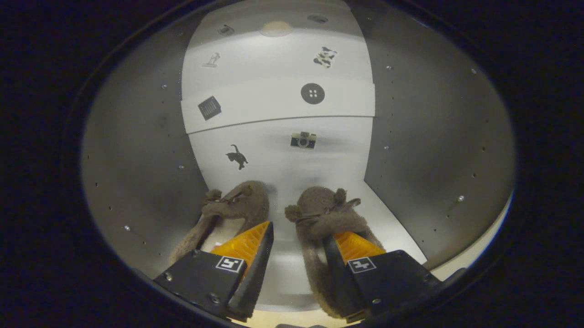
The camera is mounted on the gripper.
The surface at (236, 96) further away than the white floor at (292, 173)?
No
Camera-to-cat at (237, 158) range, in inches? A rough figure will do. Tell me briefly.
Roughly 10 inches.
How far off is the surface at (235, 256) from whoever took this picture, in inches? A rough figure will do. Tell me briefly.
Maybe 3 inches.
